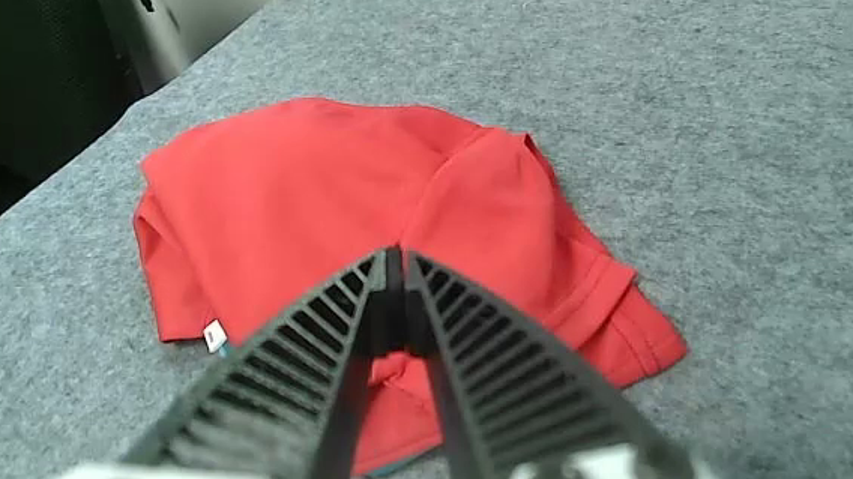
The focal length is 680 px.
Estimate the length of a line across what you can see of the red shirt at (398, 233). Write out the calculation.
Real span ≈ 23.0 cm
Opposite edges: (139, 208), (610, 254)
Apparent span = √((610 - 139)² + (254 - 208)²) = 473 px
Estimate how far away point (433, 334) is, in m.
0.105
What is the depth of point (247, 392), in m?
0.088
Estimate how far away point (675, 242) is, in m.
0.293
